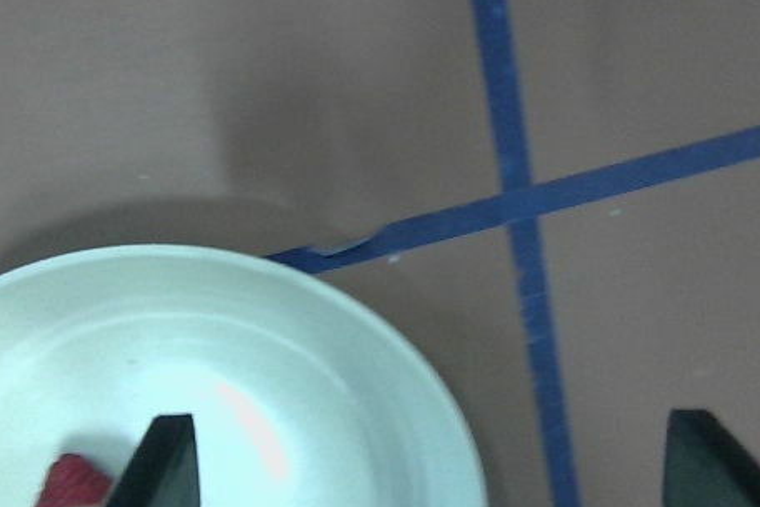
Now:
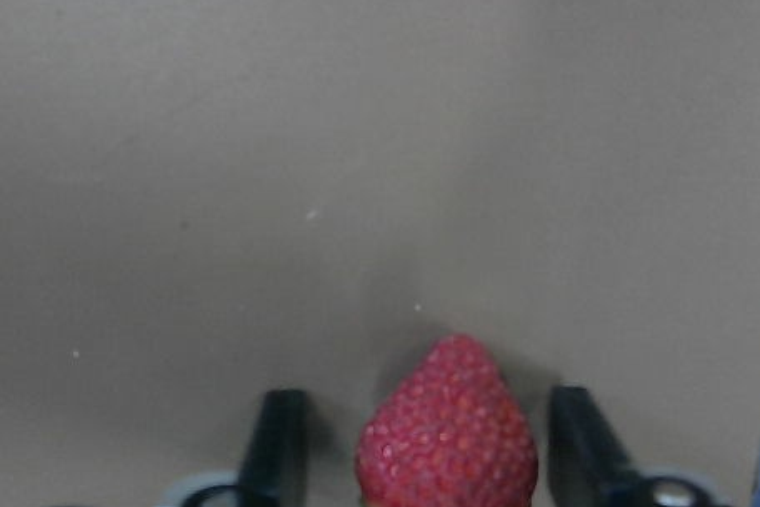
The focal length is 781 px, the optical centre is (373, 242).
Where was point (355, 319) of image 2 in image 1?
out of view
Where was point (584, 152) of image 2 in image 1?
out of view
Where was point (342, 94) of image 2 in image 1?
out of view
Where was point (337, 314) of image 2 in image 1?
out of view
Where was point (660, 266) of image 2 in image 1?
out of view
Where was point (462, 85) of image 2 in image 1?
out of view
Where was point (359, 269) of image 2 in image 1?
out of view
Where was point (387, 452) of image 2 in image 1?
out of view
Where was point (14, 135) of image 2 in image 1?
out of view
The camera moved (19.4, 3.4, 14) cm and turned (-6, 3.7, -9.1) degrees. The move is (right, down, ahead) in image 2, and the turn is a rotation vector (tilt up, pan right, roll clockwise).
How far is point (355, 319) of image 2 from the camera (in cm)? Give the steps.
Match in image 1: out of view, so can't triangulate
Estimated depth: about 14.1 cm
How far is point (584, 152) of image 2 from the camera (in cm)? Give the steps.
Match in image 1: out of view, so can't triangulate
Estimated depth: about 13.0 cm
